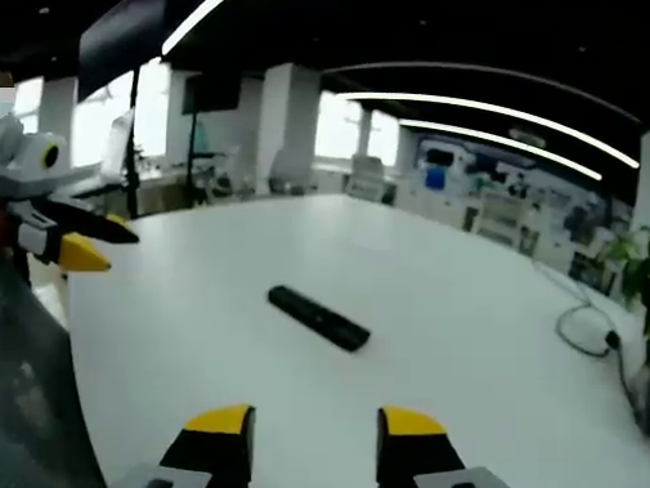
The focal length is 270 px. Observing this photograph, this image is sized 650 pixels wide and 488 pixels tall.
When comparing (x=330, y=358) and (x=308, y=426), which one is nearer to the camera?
(x=308, y=426)

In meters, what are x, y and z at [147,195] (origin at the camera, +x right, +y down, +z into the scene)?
(-1.457, -0.450, 1.895)

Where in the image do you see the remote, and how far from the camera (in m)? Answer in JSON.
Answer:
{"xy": [318, 317], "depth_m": 0.321}

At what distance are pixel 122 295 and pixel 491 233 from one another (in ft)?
8.841

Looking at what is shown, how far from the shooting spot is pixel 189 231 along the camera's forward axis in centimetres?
60.3

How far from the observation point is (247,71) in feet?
12.005

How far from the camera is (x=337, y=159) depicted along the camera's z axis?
4540mm

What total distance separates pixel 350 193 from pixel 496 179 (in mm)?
2278

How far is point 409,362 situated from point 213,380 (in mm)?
213

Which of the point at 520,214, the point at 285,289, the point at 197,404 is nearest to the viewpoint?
the point at 197,404

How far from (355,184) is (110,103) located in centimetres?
339.6

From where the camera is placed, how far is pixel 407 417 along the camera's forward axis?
0.293 ft

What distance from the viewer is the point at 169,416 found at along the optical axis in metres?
0.167

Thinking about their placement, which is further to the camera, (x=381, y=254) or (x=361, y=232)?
(x=361, y=232)

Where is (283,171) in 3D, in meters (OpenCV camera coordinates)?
(-0.407, -0.734, 2.669)

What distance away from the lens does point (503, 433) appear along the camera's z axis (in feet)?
0.580

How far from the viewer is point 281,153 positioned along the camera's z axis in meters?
2.667

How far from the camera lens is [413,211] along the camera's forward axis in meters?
2.778
